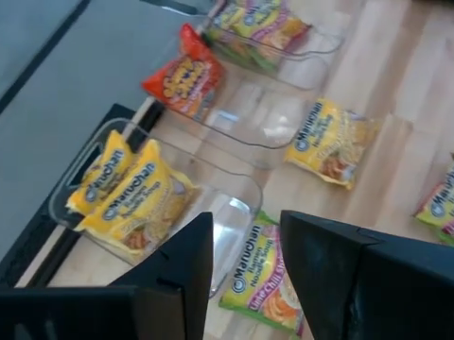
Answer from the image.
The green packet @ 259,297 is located 33.6 cm from the end effector's fingertips.
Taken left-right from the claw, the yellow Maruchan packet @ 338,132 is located 17.7 cm right.
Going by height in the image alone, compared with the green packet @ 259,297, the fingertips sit higher.
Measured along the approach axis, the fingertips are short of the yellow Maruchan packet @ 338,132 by 37.4 cm.
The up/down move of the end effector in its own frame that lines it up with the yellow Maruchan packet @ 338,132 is 4.8 cm down.
